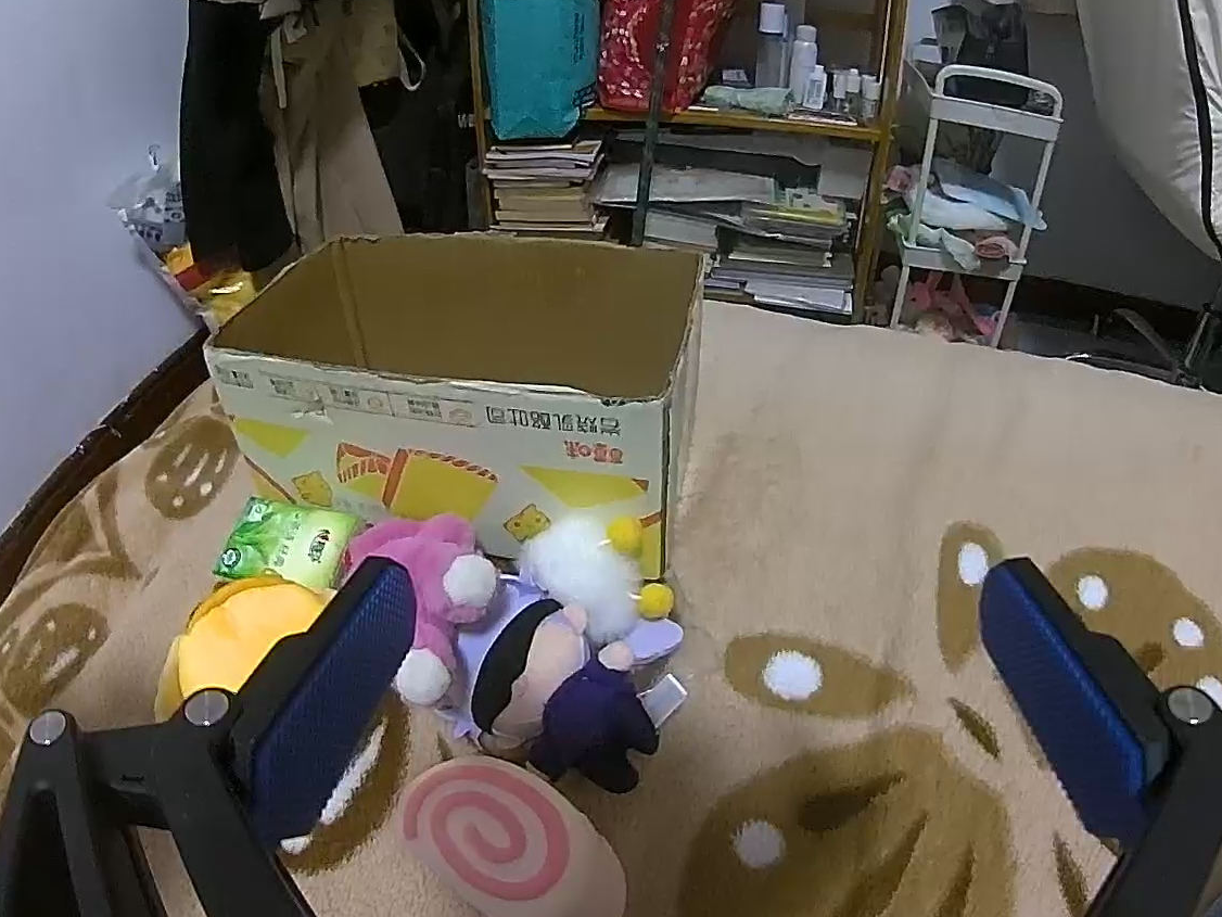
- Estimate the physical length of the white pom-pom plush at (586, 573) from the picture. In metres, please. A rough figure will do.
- Approx. 0.06 m
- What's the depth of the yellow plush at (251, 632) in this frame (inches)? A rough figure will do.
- Approx. 8 in
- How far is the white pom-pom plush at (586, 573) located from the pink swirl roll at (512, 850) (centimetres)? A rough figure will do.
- Approx. 12 cm
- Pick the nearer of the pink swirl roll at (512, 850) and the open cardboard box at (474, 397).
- The pink swirl roll
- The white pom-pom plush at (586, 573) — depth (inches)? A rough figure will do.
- Approx. 11 in
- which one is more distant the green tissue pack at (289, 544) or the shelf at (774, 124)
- The shelf
